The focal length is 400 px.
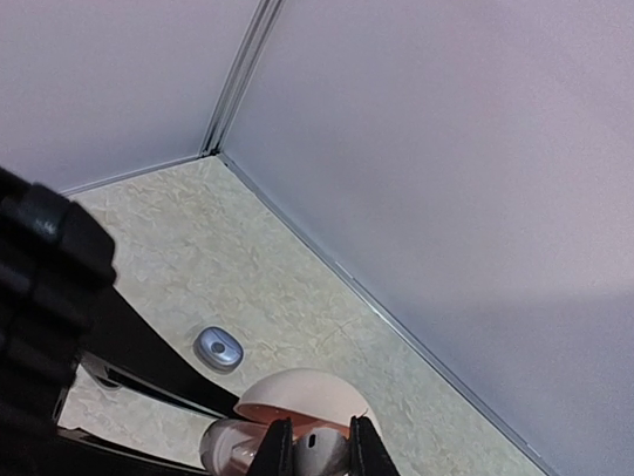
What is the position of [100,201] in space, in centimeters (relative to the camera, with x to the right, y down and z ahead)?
(-34.8, -5.8, 57.6)

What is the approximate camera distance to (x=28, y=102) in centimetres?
42.8

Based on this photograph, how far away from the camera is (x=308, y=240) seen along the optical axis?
75.2cm

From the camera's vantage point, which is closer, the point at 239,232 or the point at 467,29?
the point at 467,29

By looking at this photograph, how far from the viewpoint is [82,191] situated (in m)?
0.569

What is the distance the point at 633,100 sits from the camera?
386 mm

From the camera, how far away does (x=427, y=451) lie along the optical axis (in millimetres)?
527

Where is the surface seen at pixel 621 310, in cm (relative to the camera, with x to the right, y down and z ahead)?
(45.7, 11.1, 47.3)

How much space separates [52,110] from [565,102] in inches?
28.26

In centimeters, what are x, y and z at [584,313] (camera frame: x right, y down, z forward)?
(40.9, 11.8, 51.1)

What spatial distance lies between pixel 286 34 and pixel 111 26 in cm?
31.2

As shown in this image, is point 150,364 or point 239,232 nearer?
point 150,364

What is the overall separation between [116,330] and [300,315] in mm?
526

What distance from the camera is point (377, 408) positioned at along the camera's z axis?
1.803ft

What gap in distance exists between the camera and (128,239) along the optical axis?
0.555m

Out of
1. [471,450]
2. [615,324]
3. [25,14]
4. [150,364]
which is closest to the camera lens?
[150,364]

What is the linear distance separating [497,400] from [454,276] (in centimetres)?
26.0

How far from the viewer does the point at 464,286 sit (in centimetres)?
61.8

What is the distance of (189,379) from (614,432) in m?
0.769

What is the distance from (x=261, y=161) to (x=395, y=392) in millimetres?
493

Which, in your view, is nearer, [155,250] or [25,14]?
[25,14]

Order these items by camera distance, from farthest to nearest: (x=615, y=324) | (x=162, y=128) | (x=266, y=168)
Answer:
(x=266, y=168) > (x=162, y=128) > (x=615, y=324)

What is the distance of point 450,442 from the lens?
0.554 metres
